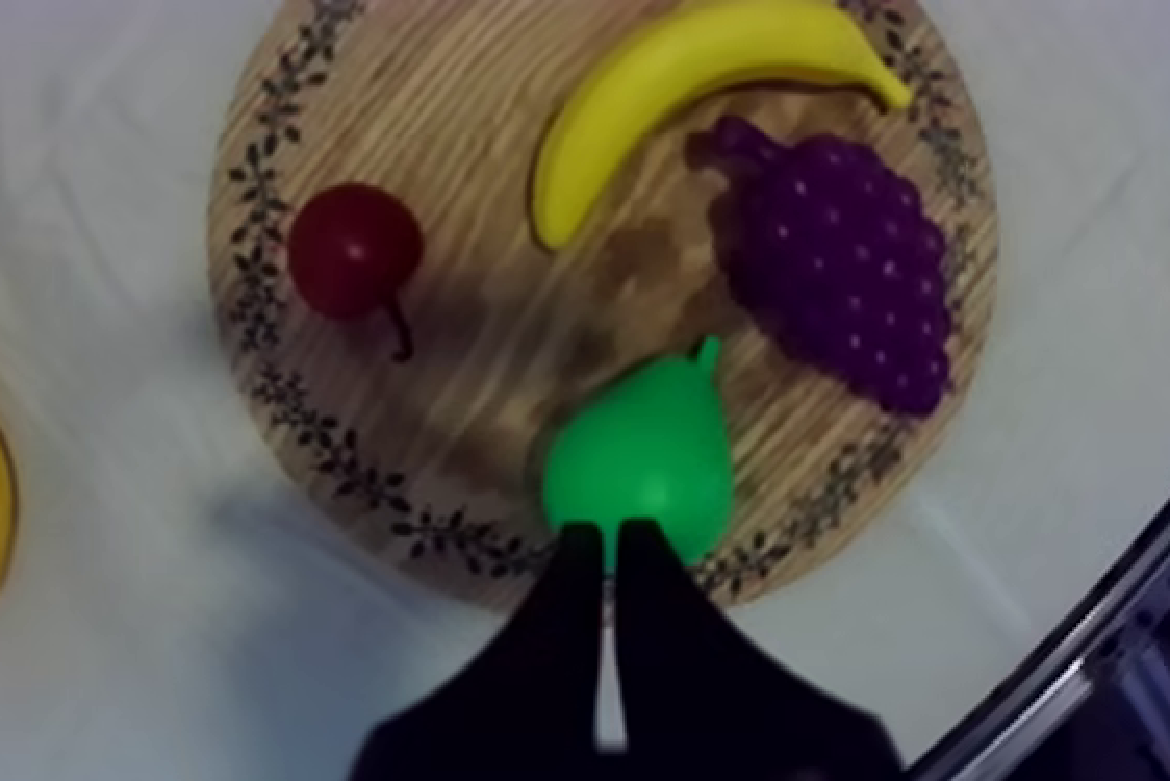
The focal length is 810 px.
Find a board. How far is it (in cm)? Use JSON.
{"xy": [481, 313], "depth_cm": 32.9}
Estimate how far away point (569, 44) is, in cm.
31.3
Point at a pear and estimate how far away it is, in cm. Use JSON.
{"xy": [642, 463], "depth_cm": 28.3}
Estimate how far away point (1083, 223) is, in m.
0.331
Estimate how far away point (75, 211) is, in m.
0.314
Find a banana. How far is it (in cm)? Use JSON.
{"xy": [700, 84], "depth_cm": 29.0}
